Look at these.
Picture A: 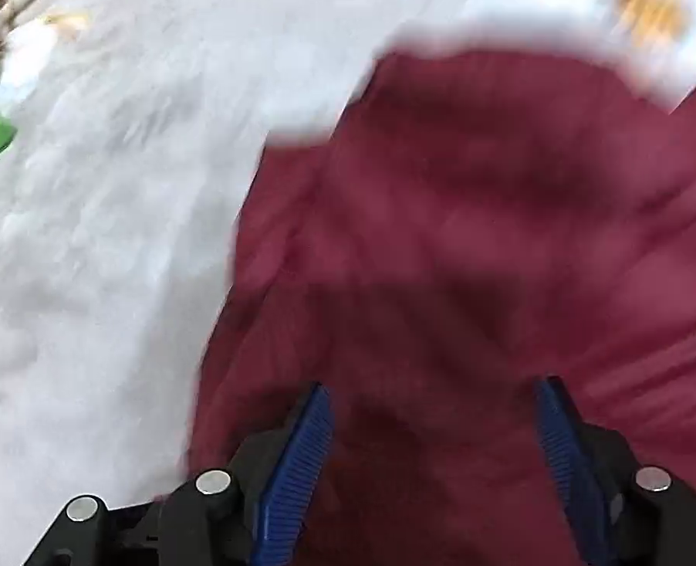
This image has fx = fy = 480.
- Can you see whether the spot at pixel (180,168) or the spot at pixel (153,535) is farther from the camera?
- the spot at pixel (180,168)
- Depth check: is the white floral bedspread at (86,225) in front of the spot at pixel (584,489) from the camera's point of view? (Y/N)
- N
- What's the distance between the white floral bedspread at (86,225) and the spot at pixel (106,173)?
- 3.4cm
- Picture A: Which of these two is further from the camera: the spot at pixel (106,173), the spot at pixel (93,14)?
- the spot at pixel (93,14)
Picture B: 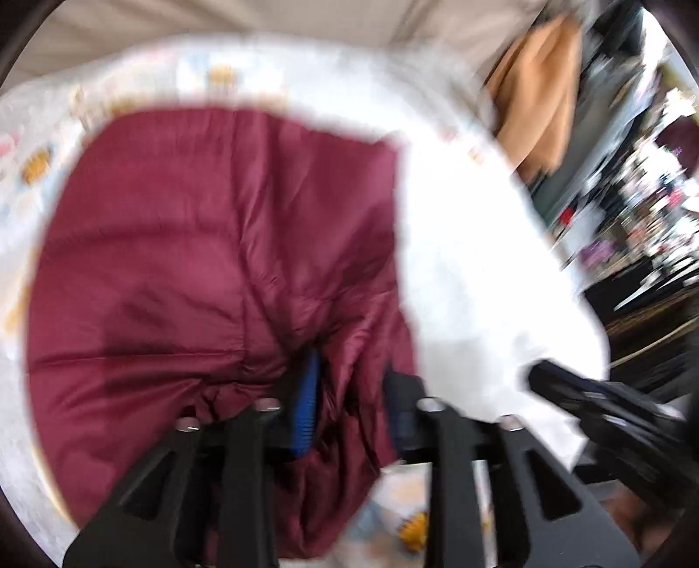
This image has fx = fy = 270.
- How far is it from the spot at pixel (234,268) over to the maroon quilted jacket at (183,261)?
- 3.2cm
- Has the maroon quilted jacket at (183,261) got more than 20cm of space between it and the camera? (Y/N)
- N
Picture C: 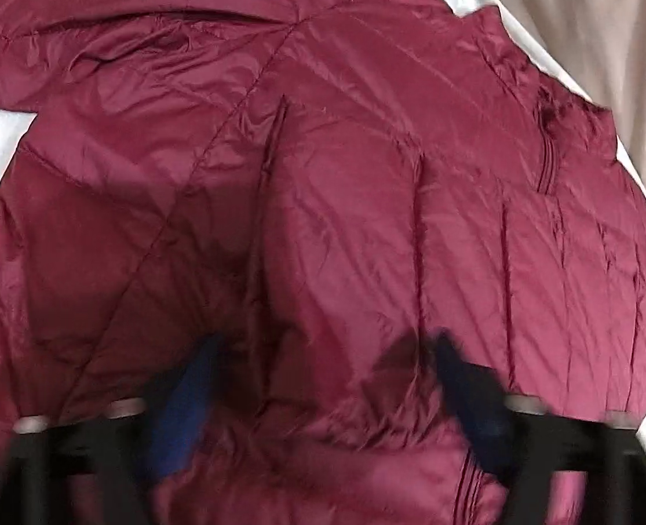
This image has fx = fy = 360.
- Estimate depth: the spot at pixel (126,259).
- 11.6cm
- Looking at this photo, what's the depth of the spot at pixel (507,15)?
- 30.5cm
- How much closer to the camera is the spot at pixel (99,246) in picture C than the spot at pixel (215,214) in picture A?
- 9.4cm
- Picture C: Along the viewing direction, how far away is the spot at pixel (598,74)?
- 29.2cm
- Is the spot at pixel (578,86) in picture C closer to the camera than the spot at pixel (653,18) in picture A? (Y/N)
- N
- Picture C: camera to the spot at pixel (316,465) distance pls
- 11.2cm
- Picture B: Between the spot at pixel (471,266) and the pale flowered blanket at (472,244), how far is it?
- 3.7cm
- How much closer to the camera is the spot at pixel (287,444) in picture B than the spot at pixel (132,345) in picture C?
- 4.2cm
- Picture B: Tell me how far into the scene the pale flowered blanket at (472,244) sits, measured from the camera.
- 31.5cm
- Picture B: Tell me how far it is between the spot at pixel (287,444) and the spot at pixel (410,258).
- 23.1cm
